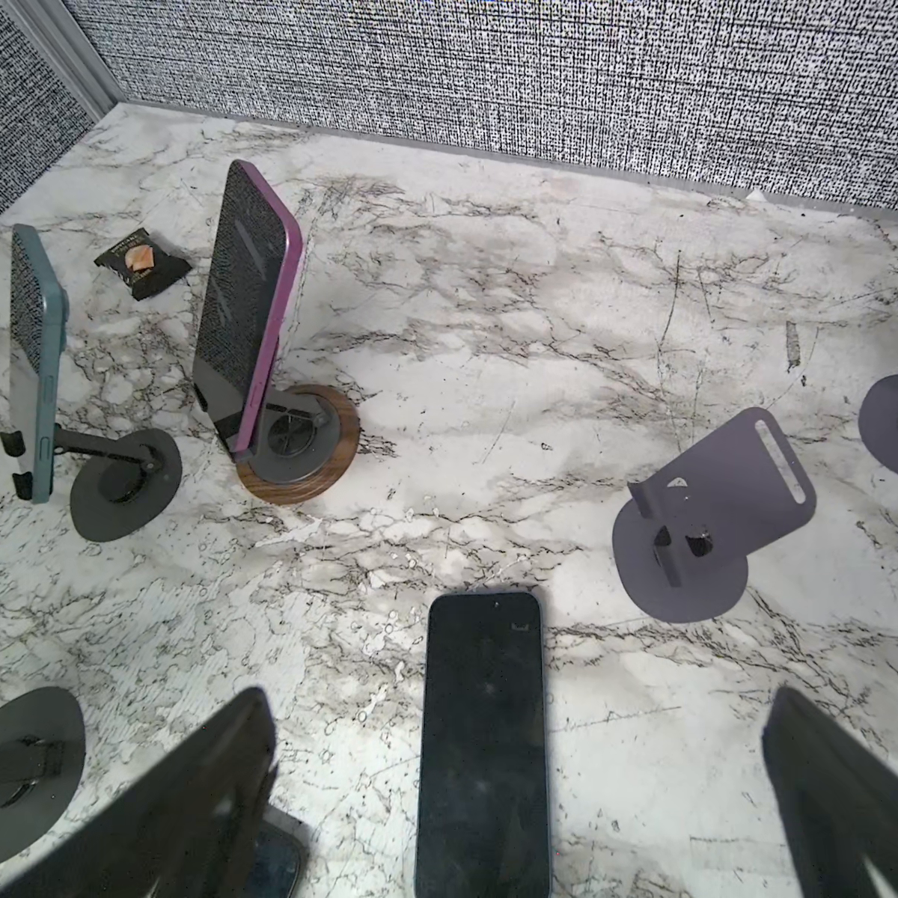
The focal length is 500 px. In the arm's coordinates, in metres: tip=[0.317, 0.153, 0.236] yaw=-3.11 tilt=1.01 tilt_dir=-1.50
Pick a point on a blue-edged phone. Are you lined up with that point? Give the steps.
Blue-edged phone: pixel (37, 294)
Where the gripper would land if lowered vertically: (556, 748)
Gap right in the picture ≈ -0.254 m
Gap up in the picture ≈ 0.182 m
Picture right, in the arm's axes = (cos(yaw), sin(yaw)) = (cos(-3.11), sin(-3.11)) = (-1.000, -0.032)
Picture up, in the arm's axes = (-sin(yaw), cos(yaw)) = (0.032, -1.000)
Move = gap right × picture right + gap up × picture up = -0.254 × (-1.000, -0.032) + 0.182 × (0.032, -1.000) = (0.260, -0.174) m
Goal = tip + move = (0.317, 0.153) + (0.260, -0.174) = (0.577, -0.021) m
Length of the move = √(0.260² + (-0.174)²) = 0.313 m
Lined up (within 0.02 m)? 0.313 ≥ 0.02, so no
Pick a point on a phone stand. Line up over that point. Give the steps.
Phone stand: pixel (715, 506)
Where the gripper would land if lowered vertically: (556, 748)
Gap right in the picture ≈ 0.087 m
Gap up in the picture ≈ 0.100 m
Picture right, in the arm's axes = (cos(yaw), sin(yaw)) = (cos(-3.11), sin(-3.11)) = (-1.000, -0.032)
Picture up, in the arm's axes = (-sin(yaw), cos(yaw)) = (0.032, -1.000)
Move = gap right × picture right + gap up × picture up = 0.087 × (-1.000, -0.032) + 0.100 × (0.032, -1.000) = (-0.084, -0.103) m
Goal = tip + move = (0.317, 0.153) + (-0.084, -0.103) = (0.233, 0.050) m
Length of the move = √((-0.084)² + (-0.103)²) = 0.133 m
Lined up before moving (within 0.02 m)? 0.133 ≥ 0.02, so no
